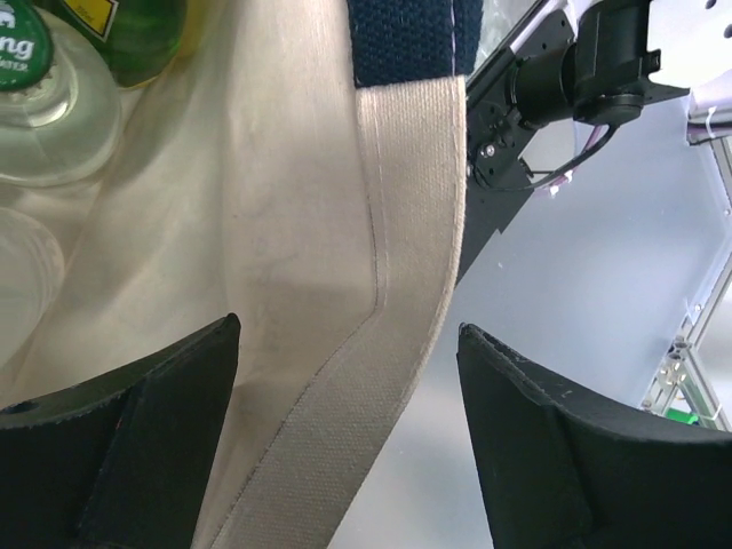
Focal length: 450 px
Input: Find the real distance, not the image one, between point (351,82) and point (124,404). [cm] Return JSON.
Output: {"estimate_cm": 8.2}
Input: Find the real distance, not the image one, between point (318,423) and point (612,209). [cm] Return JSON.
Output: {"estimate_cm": 55.6}
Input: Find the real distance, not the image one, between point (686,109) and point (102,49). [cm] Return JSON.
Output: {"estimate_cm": 72.5}
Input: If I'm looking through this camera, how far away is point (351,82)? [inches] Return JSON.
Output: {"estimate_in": 4.0}
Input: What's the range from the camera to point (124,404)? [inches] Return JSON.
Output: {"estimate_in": 3.2}
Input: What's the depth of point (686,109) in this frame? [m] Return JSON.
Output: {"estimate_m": 0.621}
